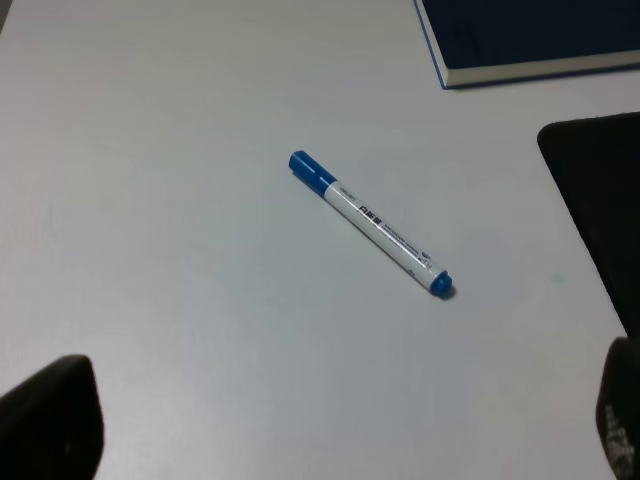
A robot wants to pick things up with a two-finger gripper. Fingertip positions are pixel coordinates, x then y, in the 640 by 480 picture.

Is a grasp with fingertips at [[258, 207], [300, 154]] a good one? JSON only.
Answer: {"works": false, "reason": "off_balance"}

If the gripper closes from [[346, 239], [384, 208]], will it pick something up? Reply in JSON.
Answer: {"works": true}

